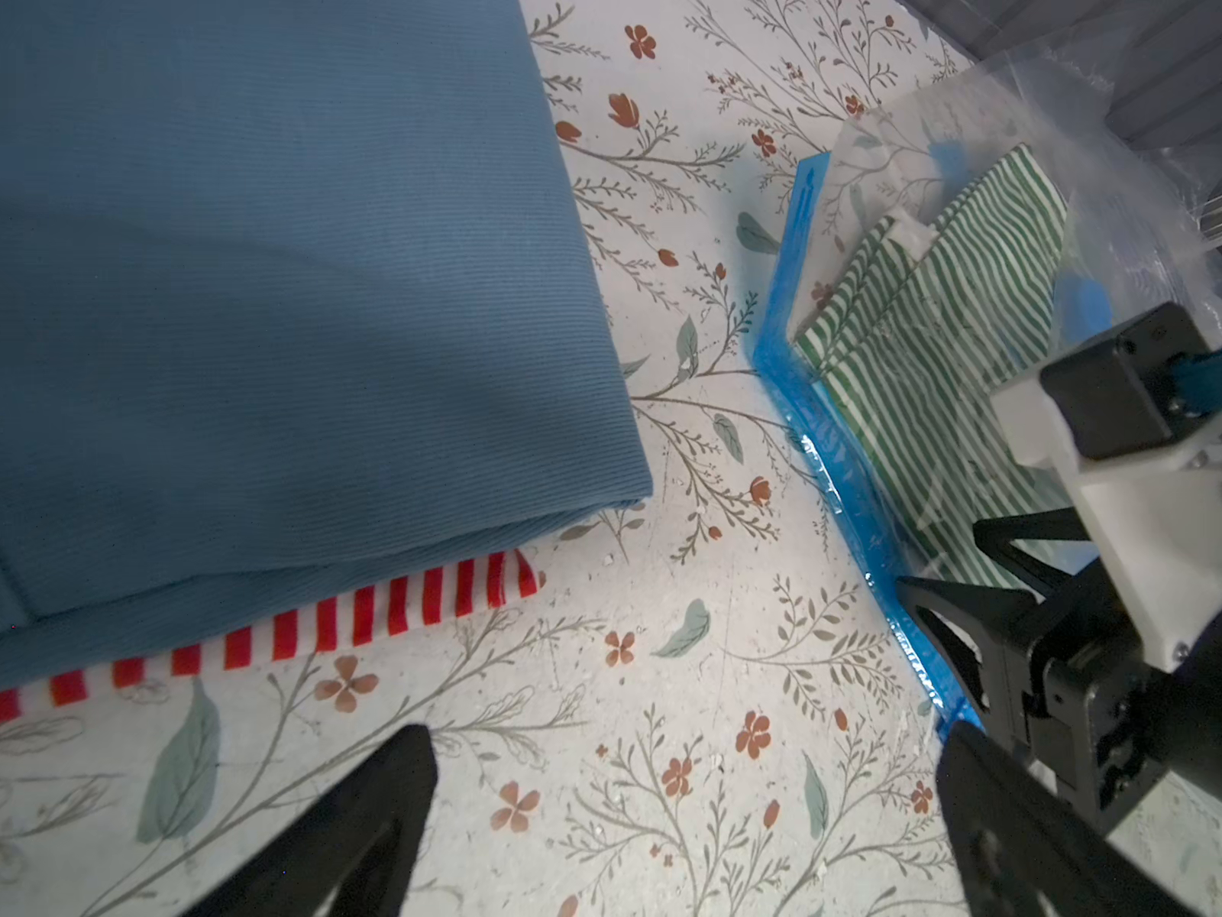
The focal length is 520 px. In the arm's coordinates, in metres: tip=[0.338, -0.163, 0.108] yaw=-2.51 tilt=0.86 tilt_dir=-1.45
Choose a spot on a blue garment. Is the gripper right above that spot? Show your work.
Blue garment: pixel (289, 390)
Where the gripper would land: (550, 684)
Offset right in the picture ≈ -0.075 m
Offset up in the picture ≈ 0.070 m
Picture right, in the arm's axes = (cos(yaw), sin(yaw)) = (cos(-2.51), sin(-2.51)) = (-0.807, -0.590)
Picture up, in the arm's axes = (-sin(yaw), cos(yaw)) = (0.590, -0.807)
Move = offset right × picture right + offset up × picture up = -0.075 × (-0.807, -0.590) + 0.070 × (0.590, -0.807) = (0.102, -0.012) m
Goal = tip + move = (0.338, -0.163) + (0.102, -0.012) = (0.440, -0.175) m
Distance to move = √(0.102² + (-0.012)²) = 0.103 m
Lined up (within 0.02 m)? 0.103 ≥ 0.02, so no
